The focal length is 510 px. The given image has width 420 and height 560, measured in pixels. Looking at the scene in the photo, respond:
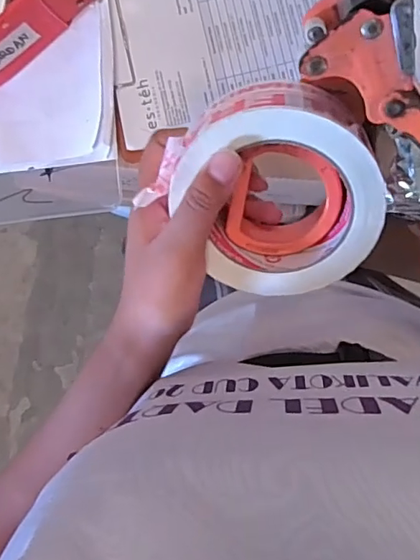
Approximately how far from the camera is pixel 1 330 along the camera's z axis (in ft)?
4.99

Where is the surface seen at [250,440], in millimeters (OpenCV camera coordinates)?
(16, 61, 208)

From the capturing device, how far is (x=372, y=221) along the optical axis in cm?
26.0

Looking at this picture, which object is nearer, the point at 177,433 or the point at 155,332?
the point at 177,433

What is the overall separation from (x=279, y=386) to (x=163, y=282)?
0.256ft

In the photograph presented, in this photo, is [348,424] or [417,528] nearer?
[417,528]

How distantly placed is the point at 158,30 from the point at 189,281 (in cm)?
26.6

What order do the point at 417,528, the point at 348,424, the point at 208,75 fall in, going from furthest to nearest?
the point at 208,75, the point at 348,424, the point at 417,528

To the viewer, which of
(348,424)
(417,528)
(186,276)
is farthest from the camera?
(186,276)

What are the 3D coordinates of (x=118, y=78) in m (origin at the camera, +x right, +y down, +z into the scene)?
(-0.077, -0.172, 0.419)

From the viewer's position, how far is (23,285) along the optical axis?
1.50 metres

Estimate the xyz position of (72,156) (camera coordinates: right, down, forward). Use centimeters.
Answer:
(-11.5, -10.5, 42.5)

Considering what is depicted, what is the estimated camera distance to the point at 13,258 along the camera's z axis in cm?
147.0

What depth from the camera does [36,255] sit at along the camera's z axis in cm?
147.7

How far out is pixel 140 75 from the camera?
421 millimetres

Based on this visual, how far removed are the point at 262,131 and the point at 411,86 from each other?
2.69 inches

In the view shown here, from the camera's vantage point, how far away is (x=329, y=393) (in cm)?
24.4

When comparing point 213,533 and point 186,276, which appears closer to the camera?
point 213,533

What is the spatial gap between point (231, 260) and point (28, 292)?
134.3 centimetres

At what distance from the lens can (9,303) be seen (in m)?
1.51

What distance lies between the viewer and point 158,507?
19.1 centimetres

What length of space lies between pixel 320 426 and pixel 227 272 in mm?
103
